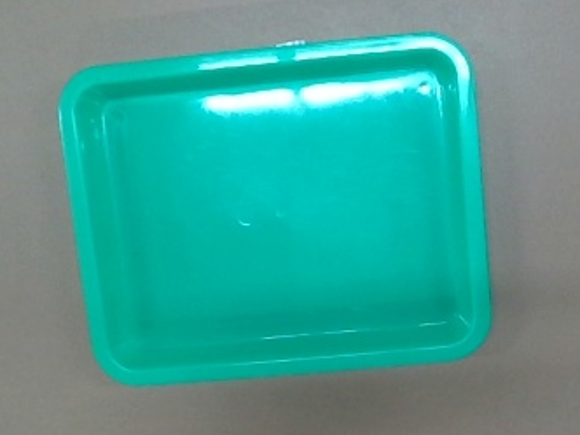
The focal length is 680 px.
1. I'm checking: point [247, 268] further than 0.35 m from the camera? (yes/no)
Yes
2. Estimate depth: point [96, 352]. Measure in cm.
58.1 cm
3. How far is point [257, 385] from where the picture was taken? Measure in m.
0.594 m
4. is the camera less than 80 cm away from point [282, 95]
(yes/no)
Yes
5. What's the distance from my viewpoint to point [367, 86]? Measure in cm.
55.7 cm
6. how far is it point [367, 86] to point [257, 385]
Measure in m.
0.273 m
